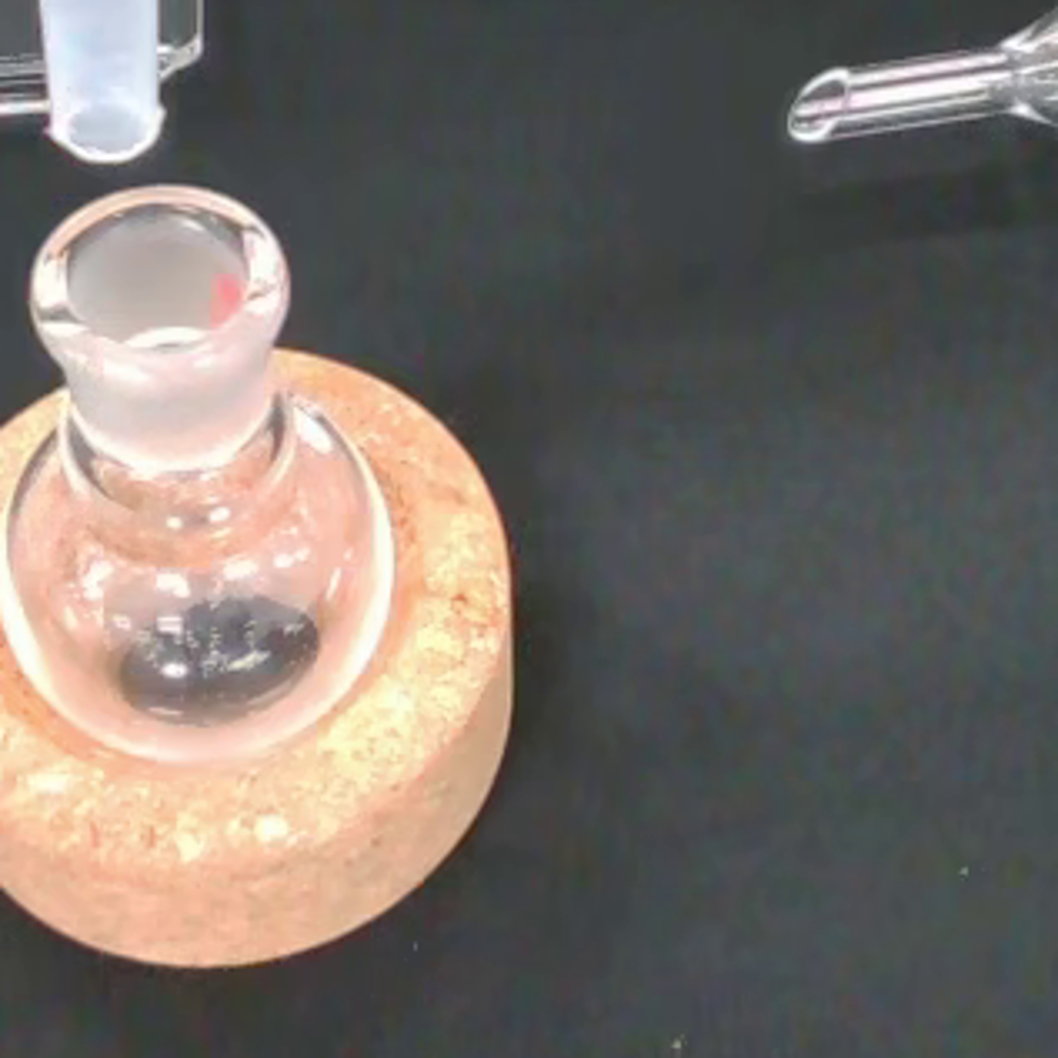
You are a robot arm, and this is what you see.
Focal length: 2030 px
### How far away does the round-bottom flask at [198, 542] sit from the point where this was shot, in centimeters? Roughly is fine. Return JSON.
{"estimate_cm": 24}

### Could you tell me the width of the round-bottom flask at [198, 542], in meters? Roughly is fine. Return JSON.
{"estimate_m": 0.04}

